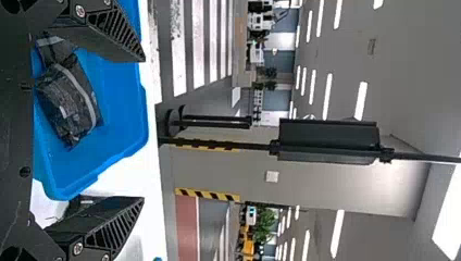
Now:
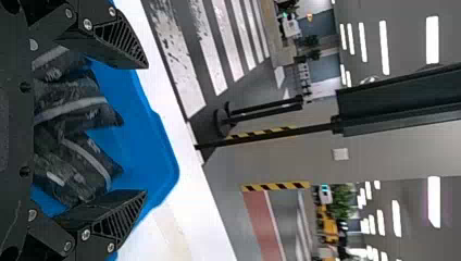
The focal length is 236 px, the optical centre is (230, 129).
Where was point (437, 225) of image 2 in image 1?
[334, 255]
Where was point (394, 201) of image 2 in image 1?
[306, 231]
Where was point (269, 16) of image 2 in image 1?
[239, 39]
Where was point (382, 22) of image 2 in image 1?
[330, 74]
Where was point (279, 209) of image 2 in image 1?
[207, 221]
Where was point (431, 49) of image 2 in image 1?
[359, 106]
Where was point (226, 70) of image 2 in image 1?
[189, 75]
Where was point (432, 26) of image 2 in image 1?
[362, 90]
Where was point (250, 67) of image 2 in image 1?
[211, 80]
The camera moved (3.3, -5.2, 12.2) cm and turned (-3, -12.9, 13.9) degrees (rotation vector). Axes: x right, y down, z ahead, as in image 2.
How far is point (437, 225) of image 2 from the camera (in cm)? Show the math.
In image 1: (334, 255)
Lens distortion: small
Corrected for the turn = (334, 255) rotated by (3, 12.9, -13.9) degrees = (433, 219)
Disparity in y = 219 - 225 = -6 px, too small to triangulate
Depth ~ 409.6 cm
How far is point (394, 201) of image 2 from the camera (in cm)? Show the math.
In image 1: (306, 231)
Lens distortion: small
Corrected for the turn = (306, 231) rotated by (3, 12.9, -13.9) degrees = (392, 198)
Disparity in y = 198 - 201 = -3 px, too small to triangulate
Depth ~ 645.4 cm
